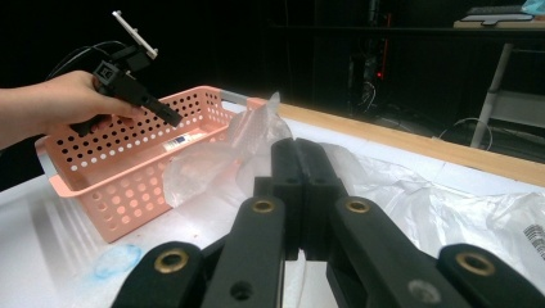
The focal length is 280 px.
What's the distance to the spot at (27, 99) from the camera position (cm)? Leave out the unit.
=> 33.4
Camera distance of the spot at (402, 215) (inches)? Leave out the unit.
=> 12.2
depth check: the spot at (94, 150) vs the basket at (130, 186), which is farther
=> spot at (94, 150)
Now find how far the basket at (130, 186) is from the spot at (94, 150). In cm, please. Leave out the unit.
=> 19.8
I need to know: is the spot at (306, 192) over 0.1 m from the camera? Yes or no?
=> no
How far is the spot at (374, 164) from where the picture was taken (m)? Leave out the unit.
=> 0.402
